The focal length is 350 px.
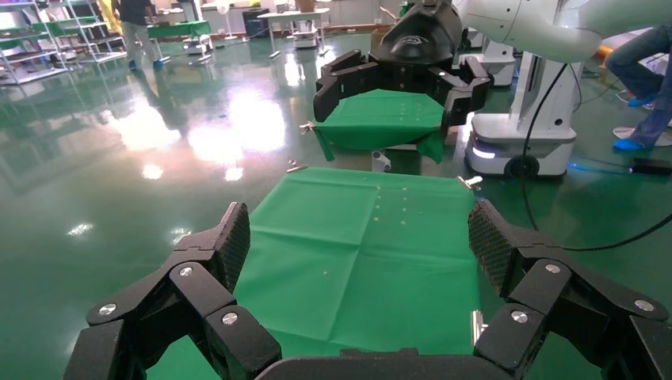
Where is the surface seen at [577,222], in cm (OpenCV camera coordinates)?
(132.2, 15.8, 188.0)

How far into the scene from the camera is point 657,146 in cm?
250.0

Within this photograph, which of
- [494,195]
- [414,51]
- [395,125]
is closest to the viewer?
[414,51]

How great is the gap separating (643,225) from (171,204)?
2811mm

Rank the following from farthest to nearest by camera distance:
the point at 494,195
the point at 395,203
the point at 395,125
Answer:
the point at 494,195, the point at 395,125, the point at 395,203

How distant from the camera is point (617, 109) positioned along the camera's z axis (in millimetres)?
3299

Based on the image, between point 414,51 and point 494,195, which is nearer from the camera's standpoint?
point 414,51

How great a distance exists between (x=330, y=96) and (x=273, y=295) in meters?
0.525

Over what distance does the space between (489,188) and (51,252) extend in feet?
8.619

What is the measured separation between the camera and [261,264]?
0.799m

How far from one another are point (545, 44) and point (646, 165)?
2.462m

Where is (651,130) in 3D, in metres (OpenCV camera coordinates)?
(2.196, -0.449, 2.389)

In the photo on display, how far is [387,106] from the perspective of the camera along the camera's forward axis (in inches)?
69.04

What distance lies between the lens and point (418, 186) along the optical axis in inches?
42.48

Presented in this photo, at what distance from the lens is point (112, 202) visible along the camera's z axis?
2338mm

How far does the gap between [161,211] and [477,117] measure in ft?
7.469

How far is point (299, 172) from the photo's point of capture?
116.1cm

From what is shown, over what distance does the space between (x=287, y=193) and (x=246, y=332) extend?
3.215ft

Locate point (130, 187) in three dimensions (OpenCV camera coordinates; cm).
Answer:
(-149.9, -5.1, 248.8)

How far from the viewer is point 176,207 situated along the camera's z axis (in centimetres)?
226.9

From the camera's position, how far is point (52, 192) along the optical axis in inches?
96.40

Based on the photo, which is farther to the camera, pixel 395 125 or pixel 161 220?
pixel 161 220

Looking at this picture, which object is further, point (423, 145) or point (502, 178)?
point (502, 178)
